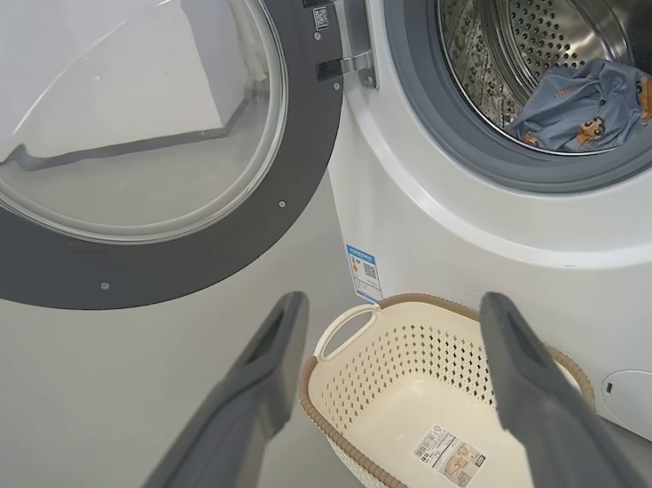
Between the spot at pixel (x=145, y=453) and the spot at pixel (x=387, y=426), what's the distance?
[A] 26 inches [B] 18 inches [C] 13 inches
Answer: C
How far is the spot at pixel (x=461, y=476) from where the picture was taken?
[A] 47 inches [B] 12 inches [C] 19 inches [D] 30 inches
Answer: C
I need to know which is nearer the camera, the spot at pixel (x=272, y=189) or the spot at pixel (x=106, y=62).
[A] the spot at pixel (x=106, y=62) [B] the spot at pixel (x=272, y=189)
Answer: A
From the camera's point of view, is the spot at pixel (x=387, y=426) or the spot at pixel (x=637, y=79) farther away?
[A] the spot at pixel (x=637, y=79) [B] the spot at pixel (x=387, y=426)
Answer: B
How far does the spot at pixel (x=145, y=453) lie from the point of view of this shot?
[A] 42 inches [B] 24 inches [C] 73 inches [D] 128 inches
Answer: B
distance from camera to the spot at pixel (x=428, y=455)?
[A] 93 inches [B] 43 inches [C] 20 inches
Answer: C
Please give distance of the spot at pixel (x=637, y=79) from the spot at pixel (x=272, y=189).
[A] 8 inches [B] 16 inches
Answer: B
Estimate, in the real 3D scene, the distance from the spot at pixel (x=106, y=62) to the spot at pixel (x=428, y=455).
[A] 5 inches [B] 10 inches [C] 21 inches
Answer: C
